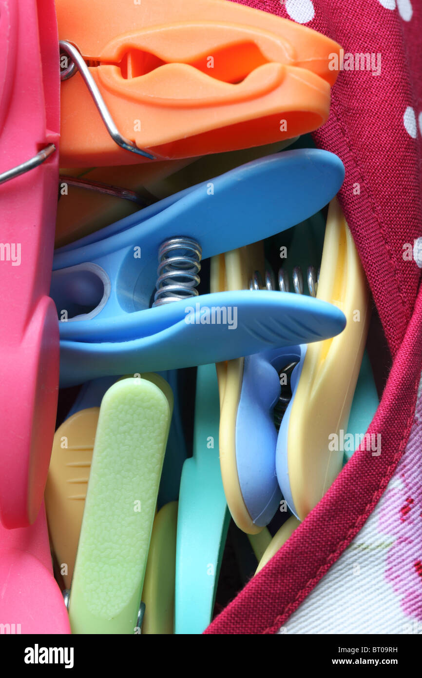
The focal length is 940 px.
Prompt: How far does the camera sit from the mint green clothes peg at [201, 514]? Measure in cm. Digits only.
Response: 17.2

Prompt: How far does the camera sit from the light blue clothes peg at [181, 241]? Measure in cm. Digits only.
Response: 17.1

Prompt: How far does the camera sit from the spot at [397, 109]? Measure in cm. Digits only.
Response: 17.6

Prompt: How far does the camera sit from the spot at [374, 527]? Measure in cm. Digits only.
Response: 15.8

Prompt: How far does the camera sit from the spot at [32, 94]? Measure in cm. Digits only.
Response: 15.7

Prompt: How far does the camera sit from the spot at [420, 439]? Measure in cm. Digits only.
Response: 16.4

